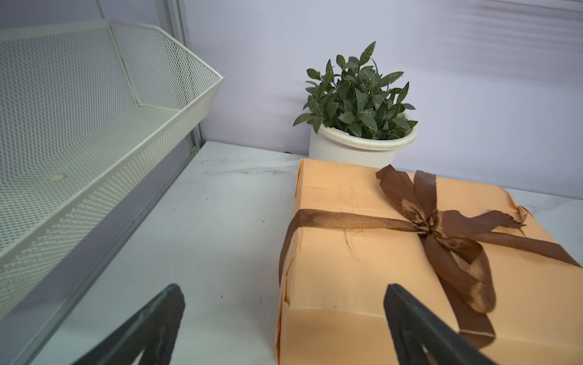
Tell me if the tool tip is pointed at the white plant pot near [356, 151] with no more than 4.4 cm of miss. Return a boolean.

false

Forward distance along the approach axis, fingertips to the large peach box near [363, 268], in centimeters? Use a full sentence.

Looking down the gripper's axis, the fingertips are behind the large peach box near [363, 268] by 3.8 cm.

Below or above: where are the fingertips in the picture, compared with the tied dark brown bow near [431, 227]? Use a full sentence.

The fingertips appear below the tied dark brown bow near [431, 227] in the picture.

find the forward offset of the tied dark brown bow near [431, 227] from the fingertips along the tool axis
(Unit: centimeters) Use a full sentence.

The remaining forward travel before the fingers are even with the tied dark brown bow near [431, 227] is 6.7 cm.

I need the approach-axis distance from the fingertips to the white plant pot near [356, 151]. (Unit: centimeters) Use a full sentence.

The along-axis distance from the fingertips to the white plant pot near [356, 151] works out to 19.7 cm.

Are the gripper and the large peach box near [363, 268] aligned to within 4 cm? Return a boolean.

false

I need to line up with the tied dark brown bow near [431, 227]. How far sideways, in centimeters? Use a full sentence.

Measured left/right from the fingertips, the tied dark brown bow near [431, 227] sits 11.6 cm right.

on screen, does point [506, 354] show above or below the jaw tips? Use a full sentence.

Point [506, 354] appears below the jaw tips in the picture.

